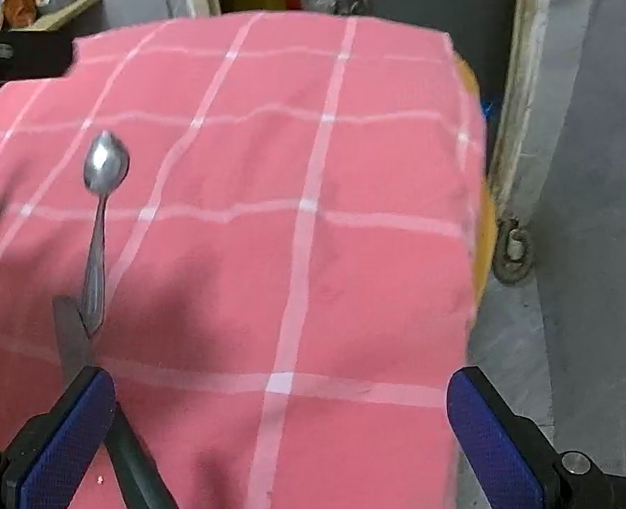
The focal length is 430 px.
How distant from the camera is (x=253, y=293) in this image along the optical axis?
20.8 centimetres

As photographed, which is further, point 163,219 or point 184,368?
point 163,219

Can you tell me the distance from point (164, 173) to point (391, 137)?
0.16 metres

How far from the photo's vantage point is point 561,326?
86.9cm

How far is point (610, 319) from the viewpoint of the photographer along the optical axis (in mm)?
645

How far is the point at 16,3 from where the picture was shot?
63.9cm

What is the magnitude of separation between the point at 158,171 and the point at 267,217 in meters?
0.10

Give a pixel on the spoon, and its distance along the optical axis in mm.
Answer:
(102, 214), 258 mm

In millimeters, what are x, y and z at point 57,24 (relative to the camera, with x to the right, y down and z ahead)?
(-505, -469, 661)

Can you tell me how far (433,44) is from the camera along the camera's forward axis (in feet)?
1.27

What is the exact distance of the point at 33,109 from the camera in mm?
356

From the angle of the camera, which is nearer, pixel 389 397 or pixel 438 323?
pixel 389 397

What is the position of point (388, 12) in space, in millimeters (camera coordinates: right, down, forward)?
(229, -691, 1086)

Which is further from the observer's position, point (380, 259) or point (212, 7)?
point (212, 7)

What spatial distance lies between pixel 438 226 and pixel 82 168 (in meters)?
0.26

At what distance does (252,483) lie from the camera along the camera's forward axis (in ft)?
0.50

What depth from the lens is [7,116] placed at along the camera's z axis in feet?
1.17

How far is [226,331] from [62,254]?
13.1cm
